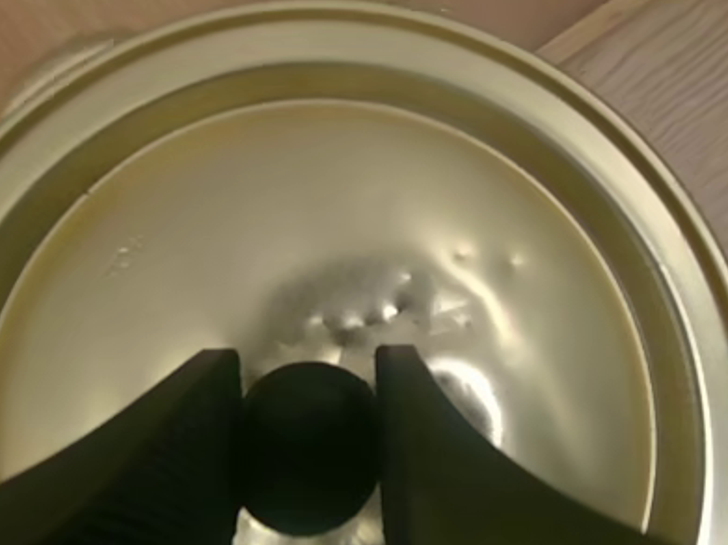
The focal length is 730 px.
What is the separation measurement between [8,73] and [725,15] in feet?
0.84

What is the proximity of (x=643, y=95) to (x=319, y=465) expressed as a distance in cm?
19.3

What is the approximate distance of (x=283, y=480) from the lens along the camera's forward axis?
0.12 metres

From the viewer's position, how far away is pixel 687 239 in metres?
0.15

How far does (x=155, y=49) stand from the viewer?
146 millimetres

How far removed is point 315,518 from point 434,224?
6.3 centimetres

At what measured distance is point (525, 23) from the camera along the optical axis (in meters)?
0.26

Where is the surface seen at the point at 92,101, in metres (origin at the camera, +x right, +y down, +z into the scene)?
(-0.055, -0.035, 0.146)

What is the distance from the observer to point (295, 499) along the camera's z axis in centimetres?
12.3

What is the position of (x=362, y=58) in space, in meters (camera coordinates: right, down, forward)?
(0.000, -0.044, 0.145)

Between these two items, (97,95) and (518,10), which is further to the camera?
(518,10)

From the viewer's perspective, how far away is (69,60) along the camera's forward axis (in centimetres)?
24.8

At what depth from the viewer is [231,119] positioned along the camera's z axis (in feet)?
0.50

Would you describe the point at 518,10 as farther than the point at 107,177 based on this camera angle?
Yes

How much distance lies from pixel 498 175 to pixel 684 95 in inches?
5.51

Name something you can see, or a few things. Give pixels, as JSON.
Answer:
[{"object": "gold lid", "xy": [326, 257]}]

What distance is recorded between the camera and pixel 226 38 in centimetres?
14.6
